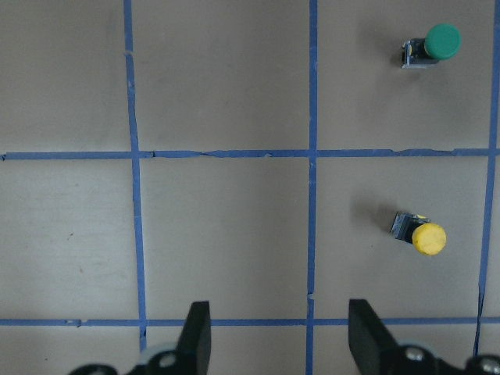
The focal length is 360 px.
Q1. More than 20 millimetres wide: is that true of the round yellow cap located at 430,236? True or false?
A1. True.

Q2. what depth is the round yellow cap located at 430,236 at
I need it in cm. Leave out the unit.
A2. 42.1

